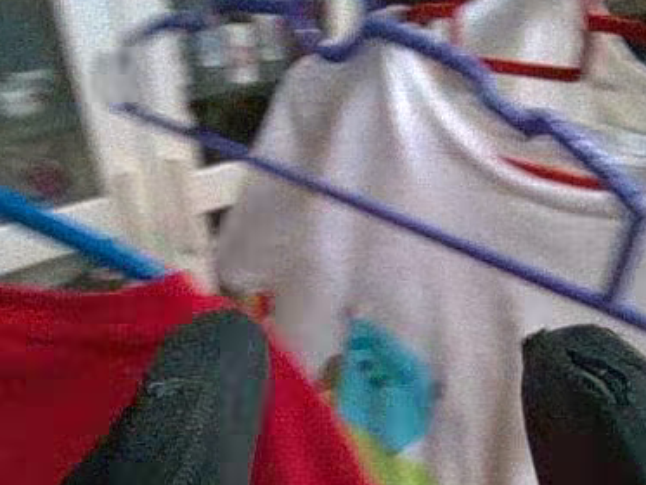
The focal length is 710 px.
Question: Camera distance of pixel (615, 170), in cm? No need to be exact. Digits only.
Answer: 32

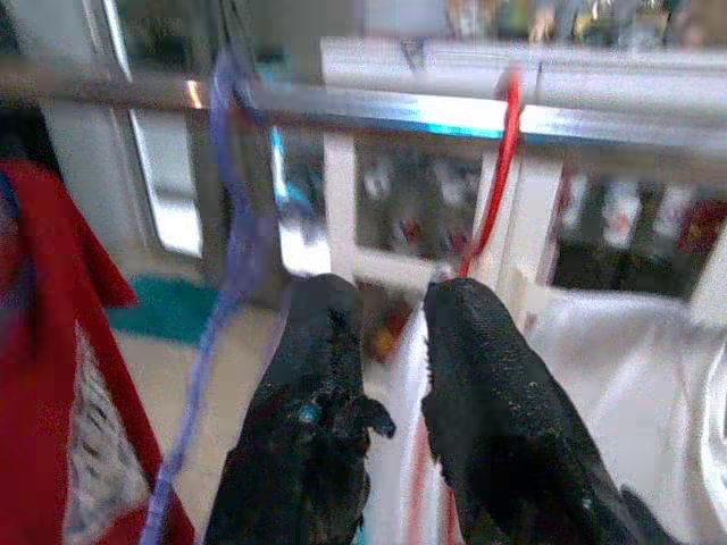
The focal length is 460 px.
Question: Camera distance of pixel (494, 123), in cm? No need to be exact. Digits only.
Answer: 16

